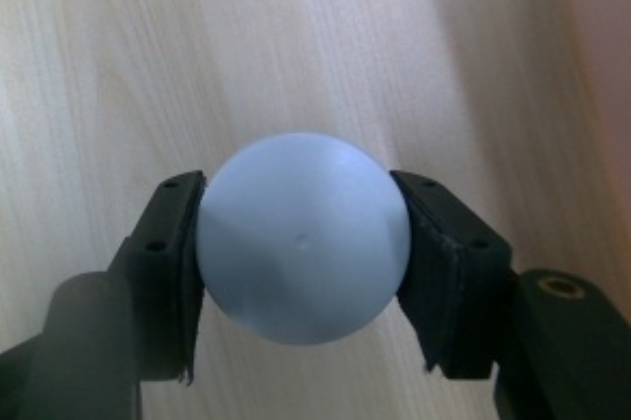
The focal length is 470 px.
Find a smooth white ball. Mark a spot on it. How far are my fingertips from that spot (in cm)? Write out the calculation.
Where the fingertips would meet: at (290, 207), depth ~ 11.2 cm
Smooth white ball: at (302, 218), depth ~ 8.3 cm
Ahead = object depth - fingertip depth = 8.3 - 11.2 = -2.9 cm
Right of the fingertips ~ 0.0 cm
Down from the fingertips ~ 0.0 cm
Total distance = sqrt(ahead**2 + right**2 + down**2) = sqrt((-2.9)**2 + 0.0**2 + 0.0**2) = 2.9 cm
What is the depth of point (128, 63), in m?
0.156
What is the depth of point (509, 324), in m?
0.070
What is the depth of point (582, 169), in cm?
14.5
